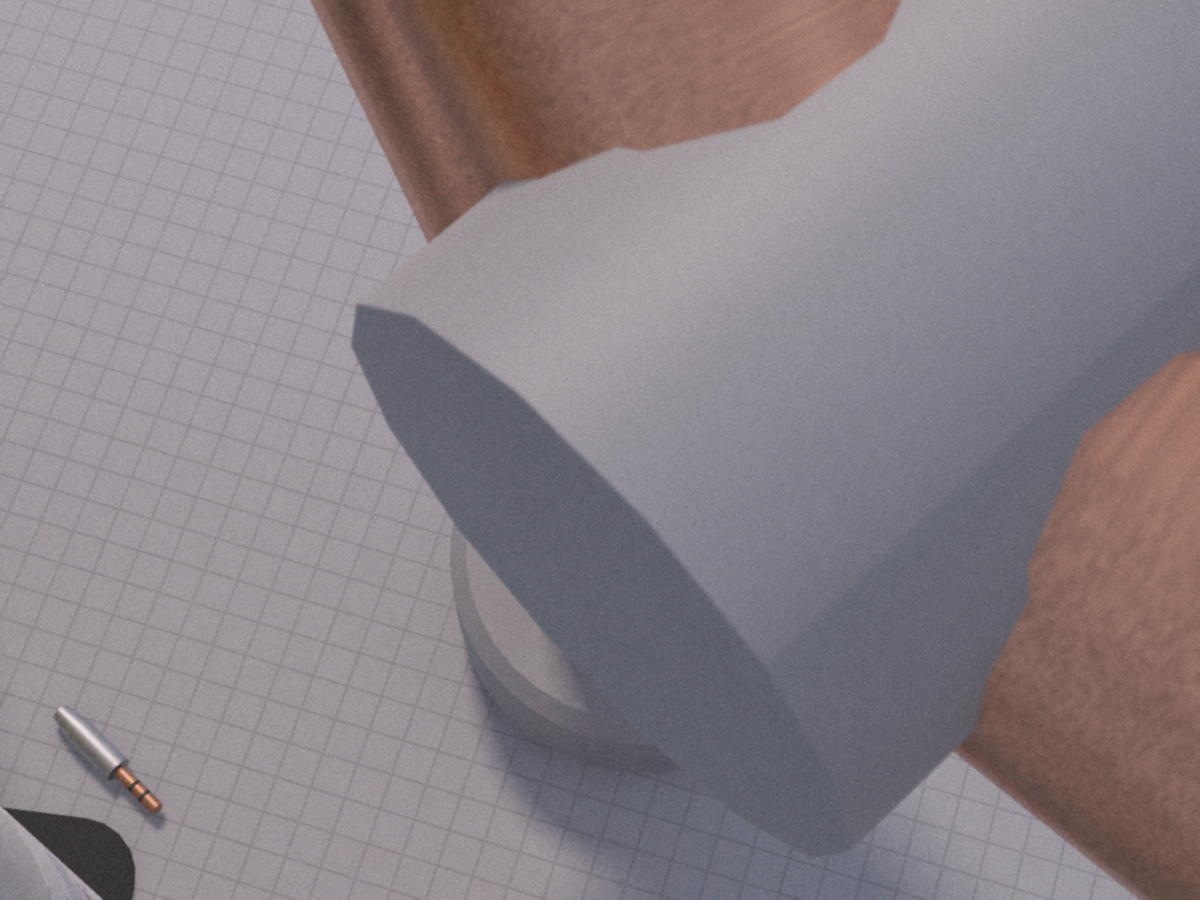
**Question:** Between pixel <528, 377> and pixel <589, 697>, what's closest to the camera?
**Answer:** Pixel <528, 377>

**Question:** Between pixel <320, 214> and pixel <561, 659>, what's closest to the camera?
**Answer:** Pixel <561, 659>

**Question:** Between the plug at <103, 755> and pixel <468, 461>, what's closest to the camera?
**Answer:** Pixel <468, 461>

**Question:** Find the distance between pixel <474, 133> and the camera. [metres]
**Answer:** Roughly 0.225m

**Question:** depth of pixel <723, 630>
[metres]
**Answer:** Roughly 0.197m

